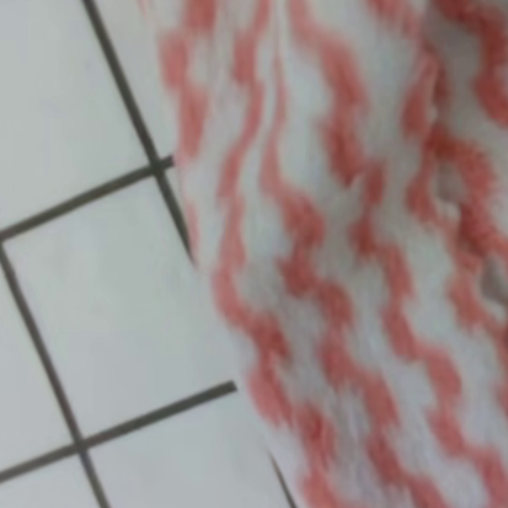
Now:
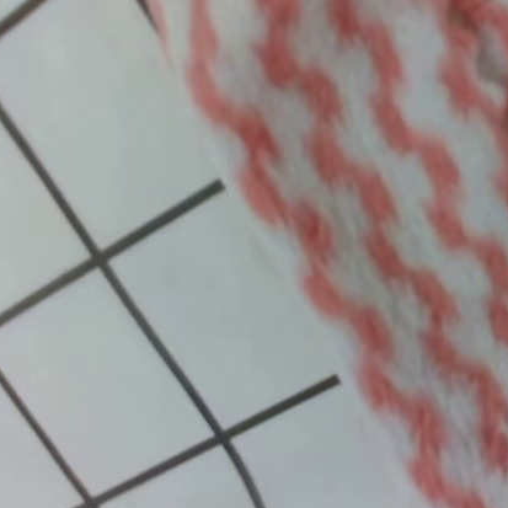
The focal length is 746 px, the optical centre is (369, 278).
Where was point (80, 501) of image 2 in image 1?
out of view
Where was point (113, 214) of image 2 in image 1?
[111, 377]
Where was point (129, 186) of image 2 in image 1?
[132, 352]
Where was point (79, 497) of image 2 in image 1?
out of view
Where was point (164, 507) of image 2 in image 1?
out of view
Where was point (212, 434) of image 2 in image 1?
out of view
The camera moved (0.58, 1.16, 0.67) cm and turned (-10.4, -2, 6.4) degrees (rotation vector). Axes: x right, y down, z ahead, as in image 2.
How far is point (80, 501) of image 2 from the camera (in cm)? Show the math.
Match in image 1: out of view, so can't triangulate
Depth ≈ 19.3 cm
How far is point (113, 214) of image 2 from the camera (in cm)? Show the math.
Match in image 1: (111, 377)
Lens distortion: small
Corrected for the turn = (111, 377) rotated by (10.4, 2, -6.4) degrees = (147, 267)
Disparity in y = 267 − 214 = 53 px
Pixels from centre = 267 − 278 = -11 px
Depth = (focal length × move down − pixels from centre × move ahead) / disparity = (746 × 1.16 − (-11) × 0.67) / 53 = (865.36 − (-7.37)) / 53 = 872.73 / 53 = 16.5 cm
